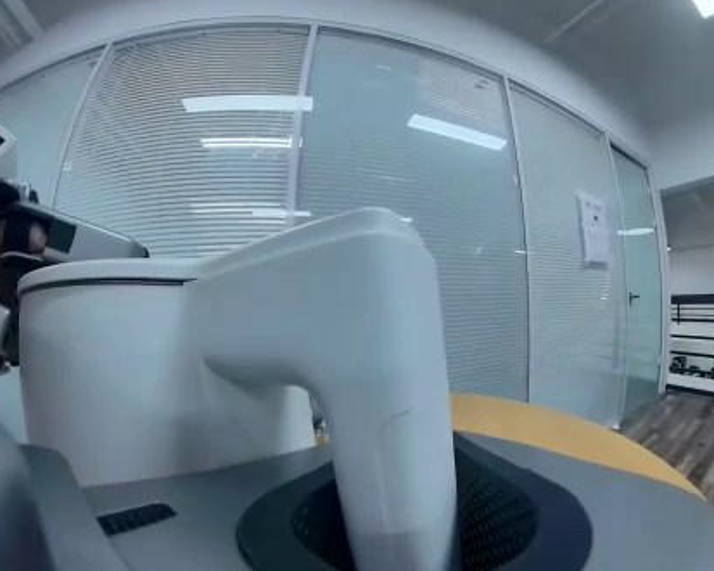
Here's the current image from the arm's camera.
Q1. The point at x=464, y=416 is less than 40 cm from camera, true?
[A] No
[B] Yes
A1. [A] No

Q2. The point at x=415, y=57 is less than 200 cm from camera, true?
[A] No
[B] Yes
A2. [B] Yes

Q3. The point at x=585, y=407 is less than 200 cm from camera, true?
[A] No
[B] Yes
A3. [B] Yes

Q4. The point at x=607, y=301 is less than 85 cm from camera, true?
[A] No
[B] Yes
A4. [A] No

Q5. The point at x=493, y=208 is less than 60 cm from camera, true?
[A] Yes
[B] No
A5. [B] No

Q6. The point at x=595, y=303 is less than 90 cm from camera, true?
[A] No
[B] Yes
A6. [A] No

